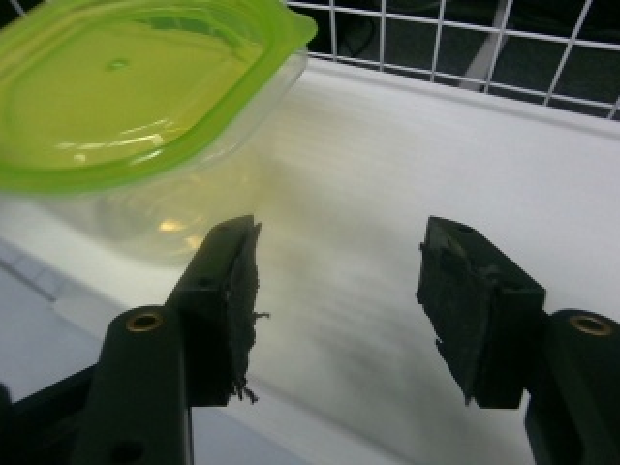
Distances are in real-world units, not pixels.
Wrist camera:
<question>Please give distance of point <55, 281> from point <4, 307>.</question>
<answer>Approx. 0.051 meters.</answer>
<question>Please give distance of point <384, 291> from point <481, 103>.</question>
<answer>Approx. 0.101 meters.</answer>
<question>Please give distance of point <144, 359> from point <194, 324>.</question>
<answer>Approx. 0.014 meters.</answer>
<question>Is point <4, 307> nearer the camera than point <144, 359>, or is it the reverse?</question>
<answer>Point <144, 359>.</answer>
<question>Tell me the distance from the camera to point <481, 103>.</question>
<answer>Approx. 0.188 meters.</answer>
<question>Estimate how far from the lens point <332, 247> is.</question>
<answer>Approx. 0.160 meters.</answer>
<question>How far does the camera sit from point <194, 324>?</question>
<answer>Approx. 0.073 meters.</answer>
